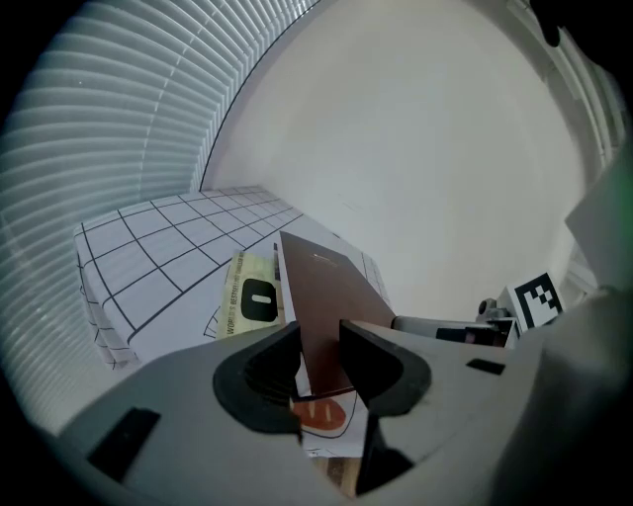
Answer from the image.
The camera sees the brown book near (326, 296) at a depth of 131 mm.
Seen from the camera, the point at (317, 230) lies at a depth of 532 mm.
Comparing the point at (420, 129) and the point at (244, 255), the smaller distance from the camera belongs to the point at (244, 255).
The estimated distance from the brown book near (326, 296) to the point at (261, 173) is 580 mm.
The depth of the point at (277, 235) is 350 mm.
